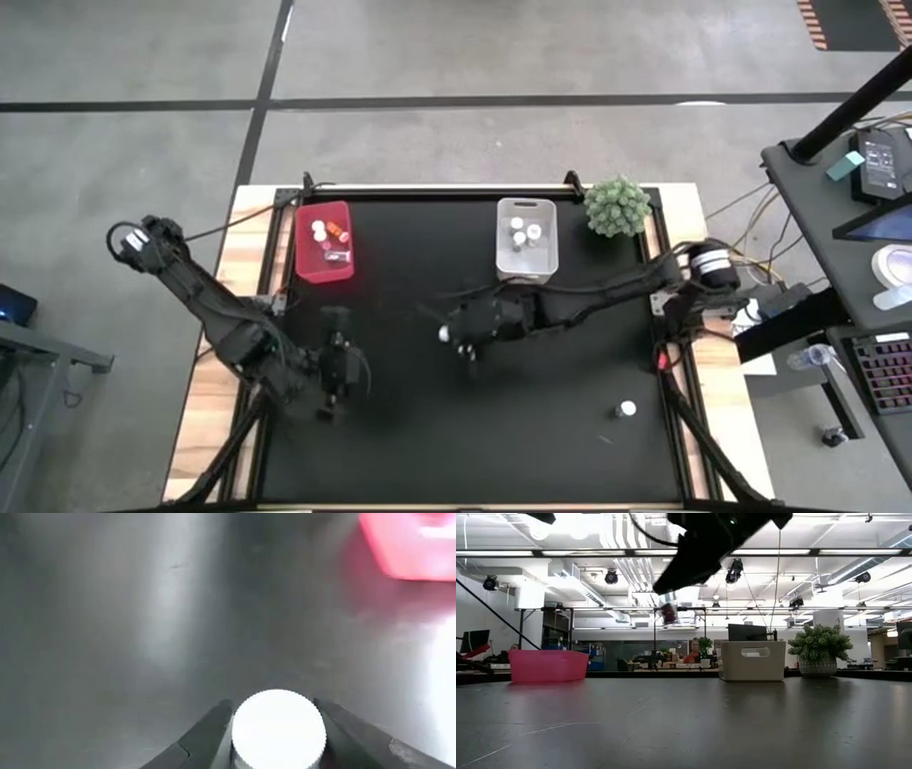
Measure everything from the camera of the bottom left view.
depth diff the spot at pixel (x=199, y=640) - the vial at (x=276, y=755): 19.6 centimeters
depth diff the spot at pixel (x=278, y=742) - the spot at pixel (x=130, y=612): -19.9 centimeters
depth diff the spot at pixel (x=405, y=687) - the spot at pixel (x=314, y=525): -9.9 centimeters
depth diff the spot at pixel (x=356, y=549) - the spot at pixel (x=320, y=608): 5.5 centimeters
